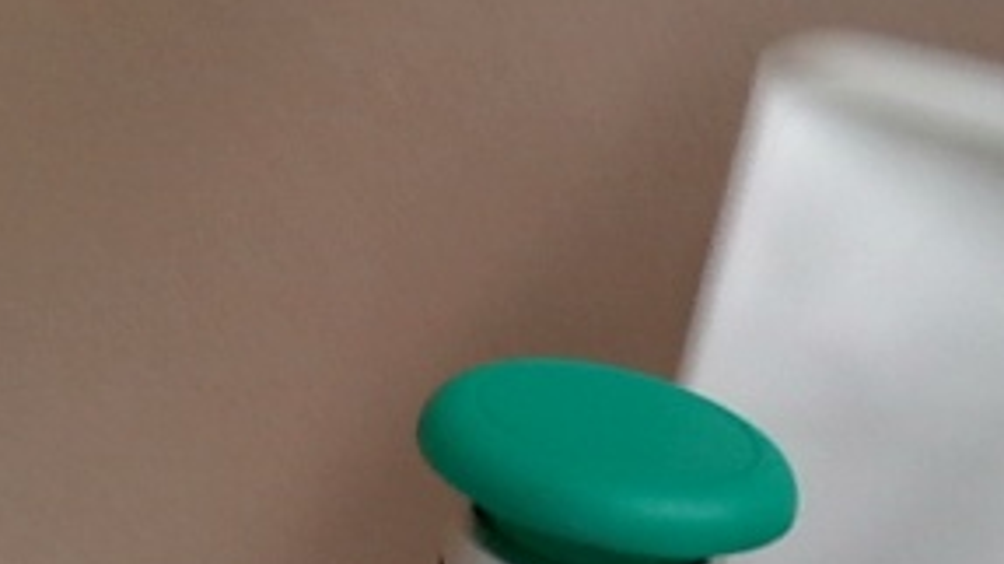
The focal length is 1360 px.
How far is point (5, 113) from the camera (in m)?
0.307
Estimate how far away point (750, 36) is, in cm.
28.5
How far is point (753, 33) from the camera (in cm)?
28.5
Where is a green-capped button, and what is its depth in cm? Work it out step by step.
Location: (613, 478)
Edges: (420, 441), (791, 515)
Size in pixels = √((791 − 420)² + (515 − 441)²) = 378 px
True size ≈ 3.7 cm
Depth = focal length × true size / size in pixels = 1360 × 3.7 / 378 = 13.3 cm
